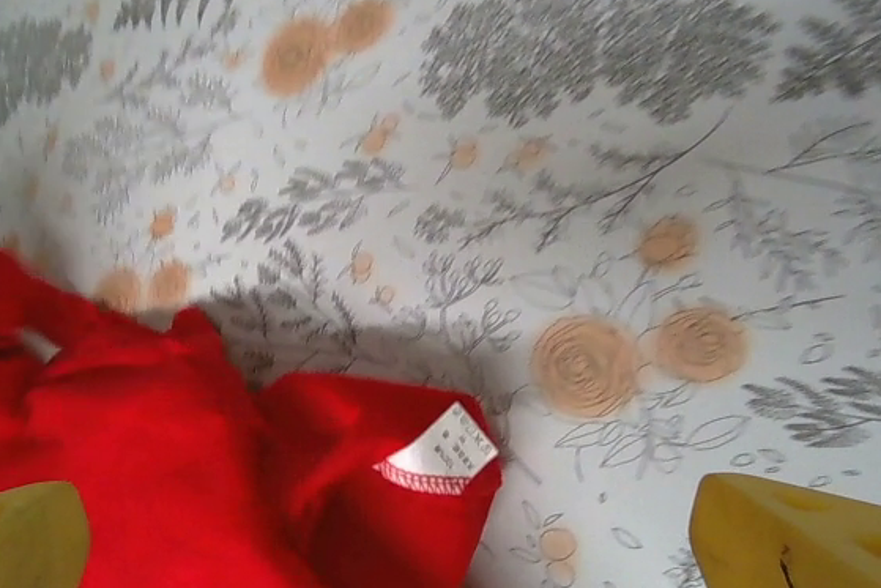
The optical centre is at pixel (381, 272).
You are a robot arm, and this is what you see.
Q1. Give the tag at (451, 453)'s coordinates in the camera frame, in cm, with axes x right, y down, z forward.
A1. 2.4, 6.1, 20.7

